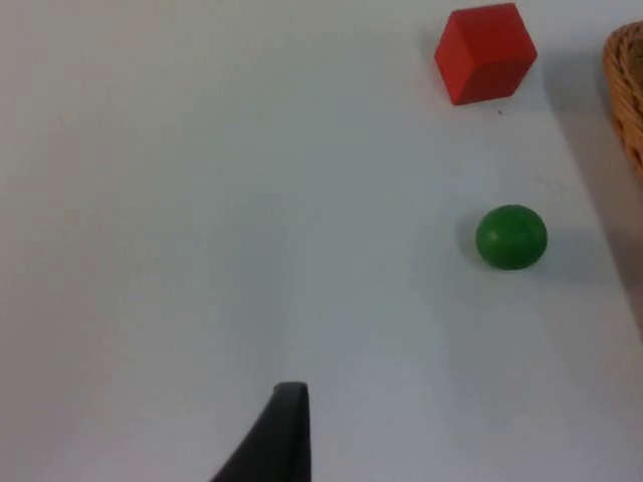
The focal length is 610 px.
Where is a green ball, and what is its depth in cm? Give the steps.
Location: (510, 237)
Opposite edges: (475, 240), (547, 234)
Apparent size = sqrt((547 - 475)^2 + (240 - 234)^2) = 72 px
Actual size ≈ 4.4 cm
Depth = focal length * actual size / apparent size = 610 * 4.4 / 72 = 37.3 cm
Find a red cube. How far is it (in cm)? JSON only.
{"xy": [485, 52], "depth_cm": 42.4}
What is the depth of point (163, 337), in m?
0.377
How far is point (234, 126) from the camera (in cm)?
43.8
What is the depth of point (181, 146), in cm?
42.8
